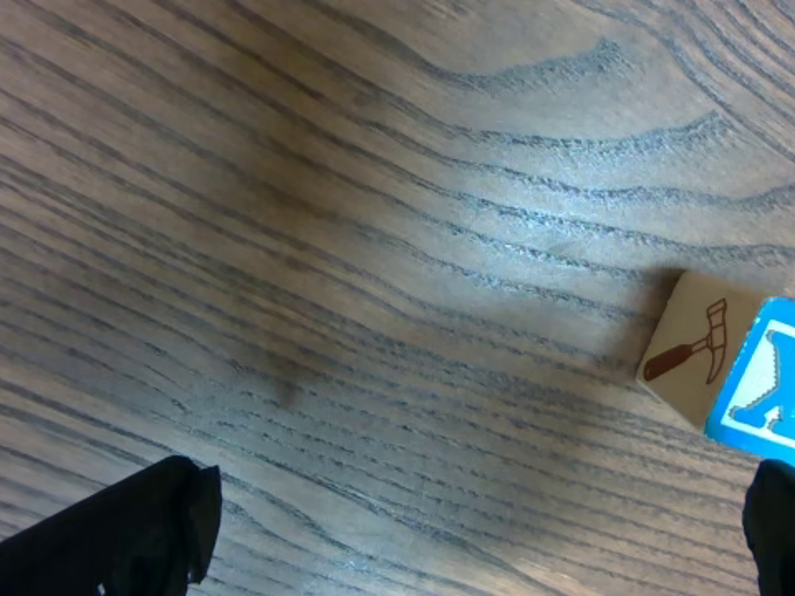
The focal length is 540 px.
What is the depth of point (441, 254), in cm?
12.3
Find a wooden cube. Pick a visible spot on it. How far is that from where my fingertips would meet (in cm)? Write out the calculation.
Where the fingertips would meet: pixel (457, 489), depth: about 9.5 cm
Wooden cube: pixel (756, 363), depth: about 10.4 cm
Forward = object depth - fingertip depth = 10.4 - 9.5 = 0.9 cm
Right of the fingertips: about 5.8 cm
Down from the fingertips: about -2.1 cm
Total distance = sqrt(forward^2 + right^2 + down^2) = sqrt(0.9^2 + 5.8^2 + (-2.1)^2) = 6.2 cm
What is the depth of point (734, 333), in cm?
10.6
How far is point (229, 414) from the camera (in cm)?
12.5
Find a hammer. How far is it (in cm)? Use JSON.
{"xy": [671, 358], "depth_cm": 12.3}
